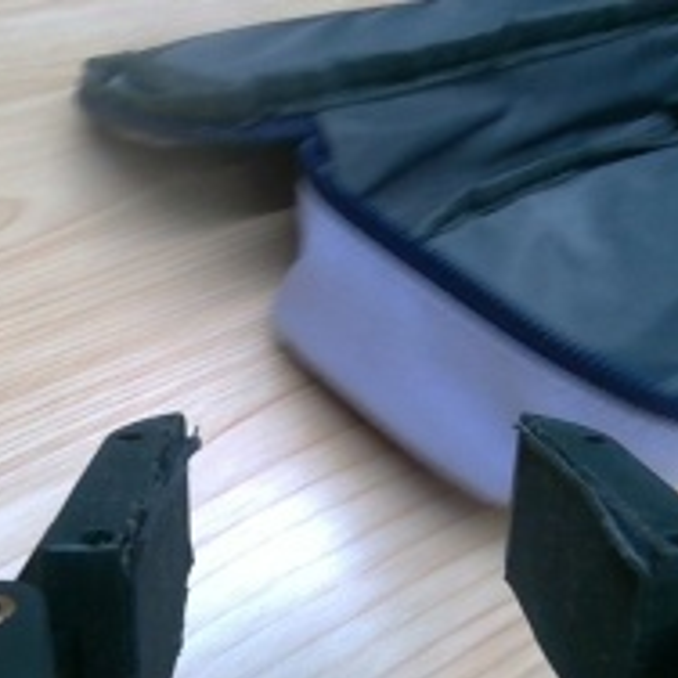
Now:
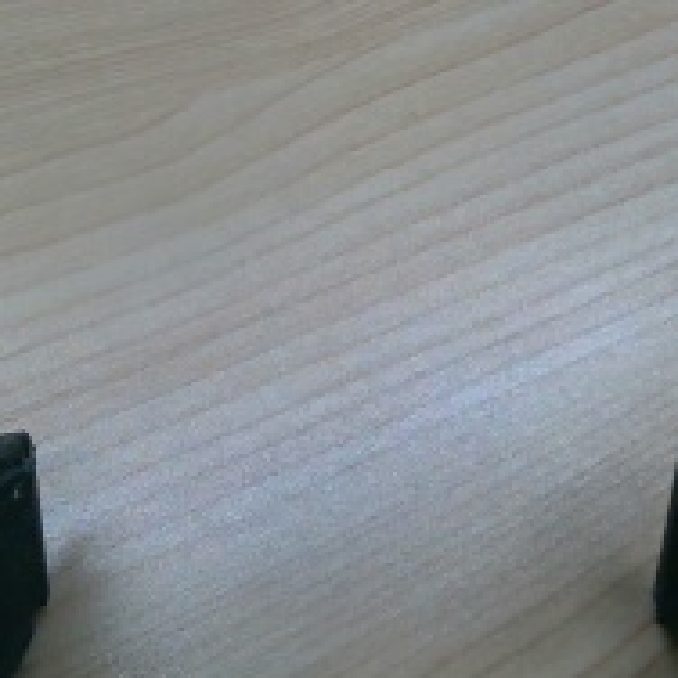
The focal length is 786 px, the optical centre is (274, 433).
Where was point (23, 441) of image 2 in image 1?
on the gripper
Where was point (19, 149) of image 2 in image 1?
out of view
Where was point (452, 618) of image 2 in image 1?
out of view
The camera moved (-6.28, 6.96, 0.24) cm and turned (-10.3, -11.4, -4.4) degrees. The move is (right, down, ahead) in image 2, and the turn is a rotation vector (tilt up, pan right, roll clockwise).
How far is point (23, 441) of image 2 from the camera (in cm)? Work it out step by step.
Same point in image 1: it moves with the camera, so can't triangulate
Depth ≈ 8.9 cm
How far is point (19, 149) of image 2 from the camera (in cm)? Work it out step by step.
Same point in image 1: out of view, so can't triangulate
Depth ≈ 14.3 cm
